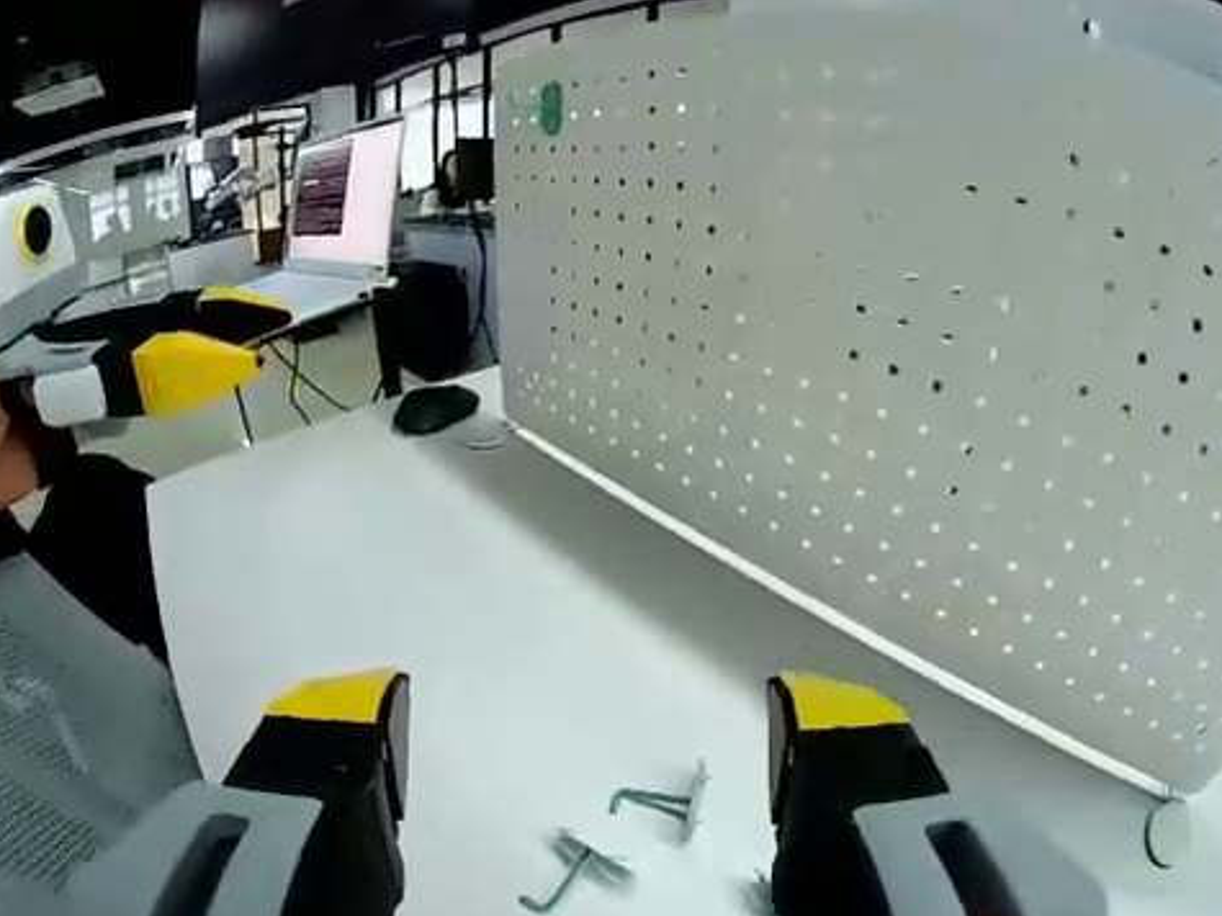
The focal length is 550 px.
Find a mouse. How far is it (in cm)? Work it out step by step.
Location: (425, 410)
Edge pixels: (395, 416), (476, 402)
Span in the image = √((476 - 395)² + (416 - 402)²) = 82 px
Actual span ≈ 9.1 cm
Depth = focal length · actual span / span in the image = 550 · 9.1 / 82 = 61.0 cm
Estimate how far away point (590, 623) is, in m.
0.332
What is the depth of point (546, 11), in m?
3.768
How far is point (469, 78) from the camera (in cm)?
441.9
